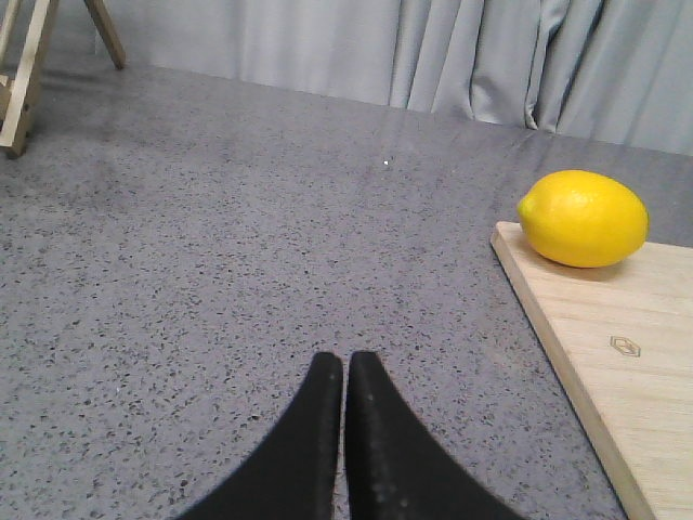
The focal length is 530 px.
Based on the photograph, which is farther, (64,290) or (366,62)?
(366,62)

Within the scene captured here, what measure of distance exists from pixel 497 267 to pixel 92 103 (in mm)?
425

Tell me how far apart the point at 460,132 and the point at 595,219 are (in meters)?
0.351

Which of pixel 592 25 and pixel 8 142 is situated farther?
pixel 592 25

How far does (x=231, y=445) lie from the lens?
231 millimetres

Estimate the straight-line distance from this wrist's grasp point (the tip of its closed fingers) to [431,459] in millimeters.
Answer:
46

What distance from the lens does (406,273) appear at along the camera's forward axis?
37.0 centimetres

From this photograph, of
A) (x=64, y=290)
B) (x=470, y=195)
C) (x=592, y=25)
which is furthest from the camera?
(x=592, y=25)

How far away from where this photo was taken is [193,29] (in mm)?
666

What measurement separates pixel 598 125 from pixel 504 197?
0.333 metres

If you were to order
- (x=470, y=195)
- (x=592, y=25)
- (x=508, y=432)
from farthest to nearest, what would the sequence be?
(x=592, y=25) → (x=470, y=195) → (x=508, y=432)

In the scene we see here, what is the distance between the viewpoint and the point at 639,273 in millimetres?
389

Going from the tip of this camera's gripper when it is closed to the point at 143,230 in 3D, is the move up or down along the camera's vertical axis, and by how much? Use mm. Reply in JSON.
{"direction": "up", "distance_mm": 39}

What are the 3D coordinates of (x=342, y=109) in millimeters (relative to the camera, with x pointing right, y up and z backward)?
(-6, 160, -665)

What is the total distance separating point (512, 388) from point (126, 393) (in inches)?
7.71

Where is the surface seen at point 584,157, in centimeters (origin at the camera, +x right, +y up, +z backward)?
(29.3, 10.0, -66.5)

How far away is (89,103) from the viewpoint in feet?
1.773

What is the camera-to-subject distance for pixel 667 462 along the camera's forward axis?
0.240 m

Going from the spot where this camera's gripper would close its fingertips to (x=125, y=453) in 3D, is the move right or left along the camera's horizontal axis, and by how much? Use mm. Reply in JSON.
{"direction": "left", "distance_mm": 90}

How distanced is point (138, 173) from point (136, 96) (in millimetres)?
189

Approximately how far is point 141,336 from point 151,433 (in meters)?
0.062

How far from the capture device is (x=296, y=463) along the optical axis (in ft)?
0.231

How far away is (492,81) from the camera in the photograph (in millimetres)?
707

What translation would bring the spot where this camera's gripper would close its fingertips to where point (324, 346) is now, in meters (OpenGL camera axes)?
(-0.012, -0.026, -0.177)

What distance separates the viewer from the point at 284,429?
0.258ft

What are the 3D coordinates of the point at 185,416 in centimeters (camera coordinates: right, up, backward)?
(-7.2, -7.9, -24.0)
